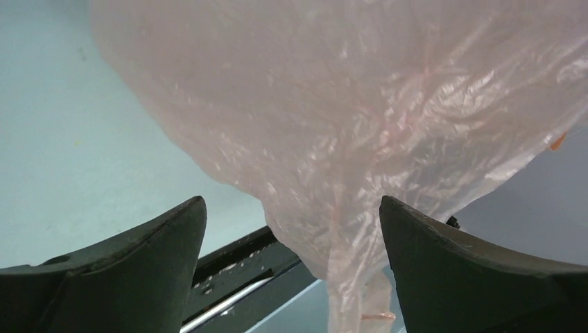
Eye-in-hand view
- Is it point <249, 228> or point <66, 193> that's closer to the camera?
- point <66, 193>
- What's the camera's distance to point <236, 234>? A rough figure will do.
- about 389 mm
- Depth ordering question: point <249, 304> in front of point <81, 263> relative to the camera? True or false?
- false
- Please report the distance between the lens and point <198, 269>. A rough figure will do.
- about 363 mm
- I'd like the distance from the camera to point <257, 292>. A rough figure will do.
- about 431 mm
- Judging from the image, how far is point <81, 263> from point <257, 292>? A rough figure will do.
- about 395 mm
